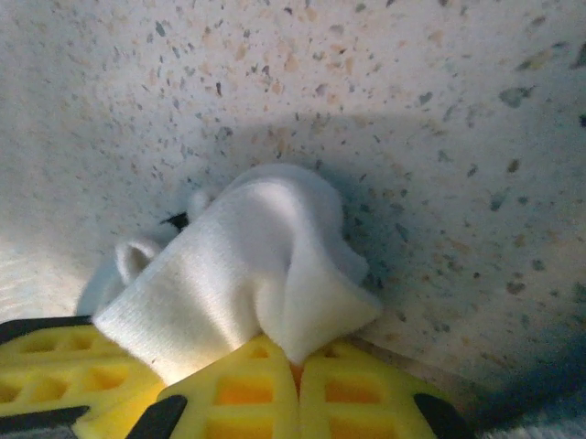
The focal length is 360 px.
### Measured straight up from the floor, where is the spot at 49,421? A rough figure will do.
0.06 m

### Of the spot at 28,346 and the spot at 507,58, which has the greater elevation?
the spot at 28,346

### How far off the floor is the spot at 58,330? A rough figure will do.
0.04 m

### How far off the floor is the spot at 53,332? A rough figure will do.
0.04 m

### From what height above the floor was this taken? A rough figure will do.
0.07 m

